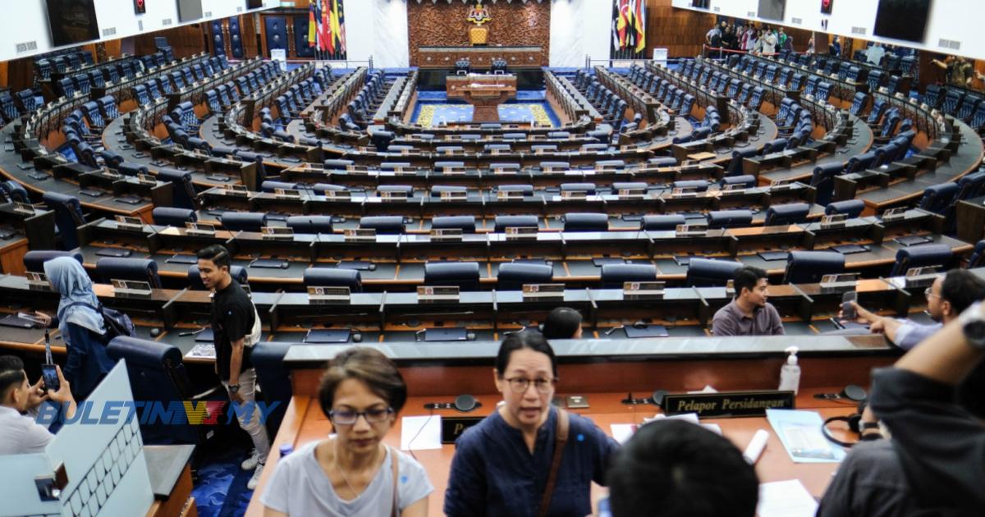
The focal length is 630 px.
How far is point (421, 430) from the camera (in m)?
2.750
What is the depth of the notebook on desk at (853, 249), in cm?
652.3
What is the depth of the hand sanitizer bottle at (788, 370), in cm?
283.6
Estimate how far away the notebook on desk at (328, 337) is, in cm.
486.7
